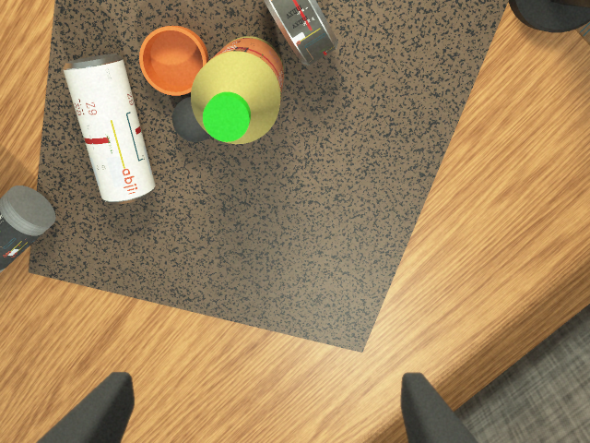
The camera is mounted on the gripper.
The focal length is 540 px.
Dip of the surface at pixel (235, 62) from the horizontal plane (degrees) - 62°
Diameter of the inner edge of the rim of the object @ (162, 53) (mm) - 54 mm
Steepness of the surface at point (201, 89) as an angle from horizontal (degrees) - 62°
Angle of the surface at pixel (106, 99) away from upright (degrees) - 63°
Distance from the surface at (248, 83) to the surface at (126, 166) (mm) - 190 mm
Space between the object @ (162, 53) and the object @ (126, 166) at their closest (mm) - 15 mm
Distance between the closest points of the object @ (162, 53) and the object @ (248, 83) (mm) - 5 mm
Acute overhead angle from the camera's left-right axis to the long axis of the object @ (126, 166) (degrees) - 82°
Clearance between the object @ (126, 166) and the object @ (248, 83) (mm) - 77 mm
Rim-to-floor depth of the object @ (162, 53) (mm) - 22 mm
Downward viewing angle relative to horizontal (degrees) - 66°
